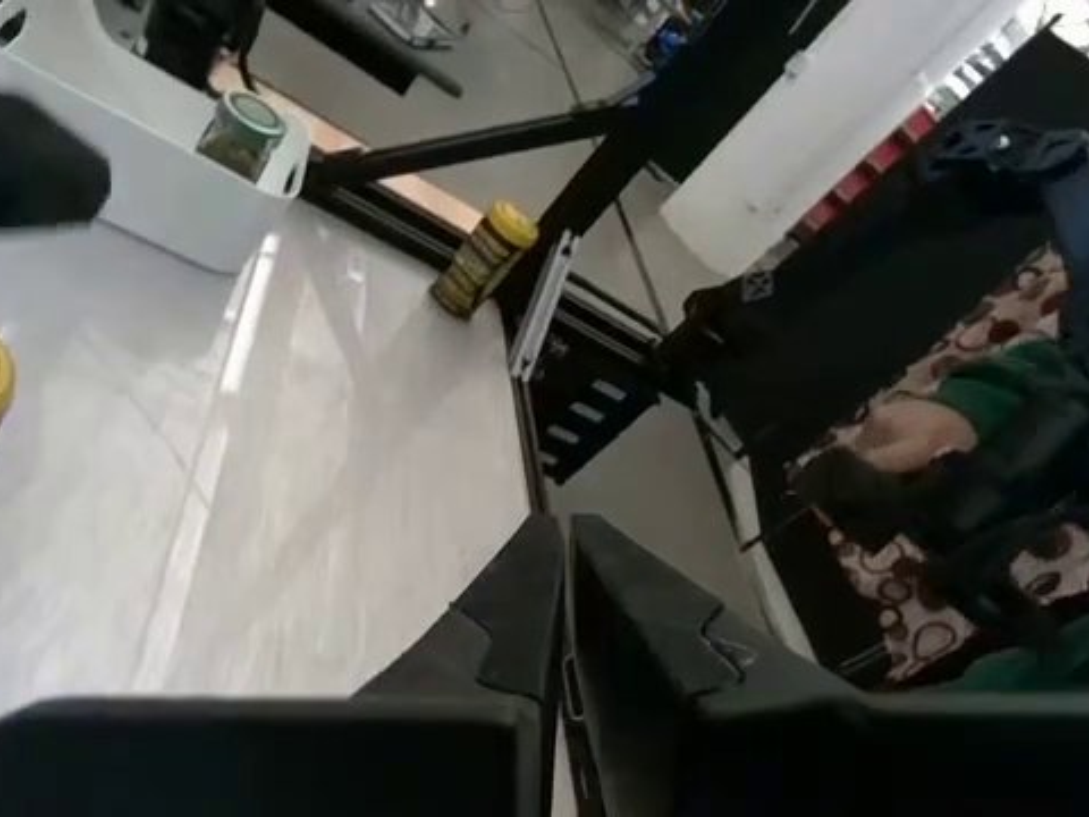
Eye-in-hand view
Input: Planning a pinch grasp: is the green-lidded jar at pixel (243, 135) narrower than the 0.02 metres finger gap? Write 1 for yes and 0 for no.
Output: 0
Input: How far away from the viewer does the green-lidded jar at pixel (243, 135) sit?
Output: Approx. 0.463 metres
